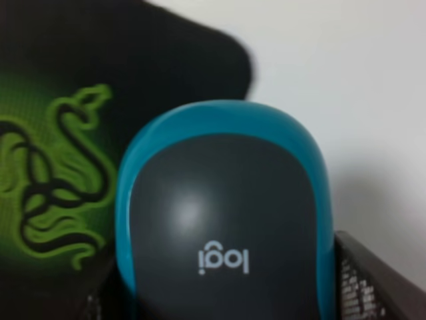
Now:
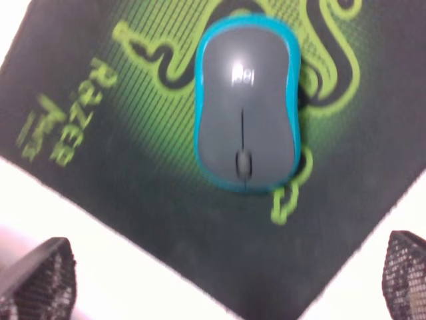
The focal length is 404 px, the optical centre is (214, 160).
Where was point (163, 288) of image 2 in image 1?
out of view
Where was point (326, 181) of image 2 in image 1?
hidden
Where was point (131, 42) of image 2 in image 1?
out of view
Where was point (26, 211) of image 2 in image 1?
out of view
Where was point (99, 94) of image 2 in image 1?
out of view
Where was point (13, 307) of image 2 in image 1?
on the gripper
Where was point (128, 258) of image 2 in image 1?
out of view
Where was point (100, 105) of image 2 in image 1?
out of view
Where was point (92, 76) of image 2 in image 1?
out of view
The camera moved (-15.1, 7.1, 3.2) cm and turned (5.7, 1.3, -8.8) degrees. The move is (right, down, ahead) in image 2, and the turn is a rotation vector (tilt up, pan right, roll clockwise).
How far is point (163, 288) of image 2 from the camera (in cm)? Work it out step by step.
Same point in image 1: out of view, so can't triangulate
Depth by eye ≈ 27.6 cm
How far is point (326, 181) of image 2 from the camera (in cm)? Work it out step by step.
Same point in image 1: hidden, so can't triangulate
Depth by eye ≈ 24.2 cm
